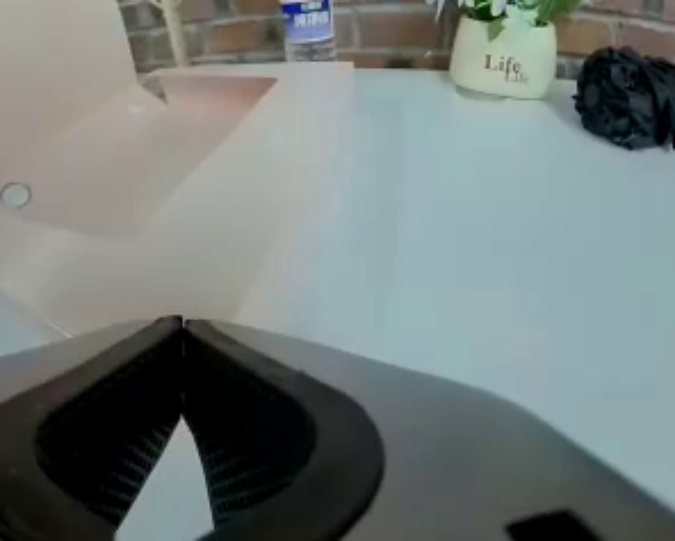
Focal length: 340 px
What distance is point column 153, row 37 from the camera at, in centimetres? 43 centimetres
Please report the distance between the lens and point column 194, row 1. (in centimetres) 39 centimetres
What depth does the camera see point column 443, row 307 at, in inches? 8 inches
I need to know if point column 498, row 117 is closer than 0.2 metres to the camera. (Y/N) N
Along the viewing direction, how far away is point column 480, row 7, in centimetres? 31 centimetres
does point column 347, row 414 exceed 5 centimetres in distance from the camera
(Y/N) Y
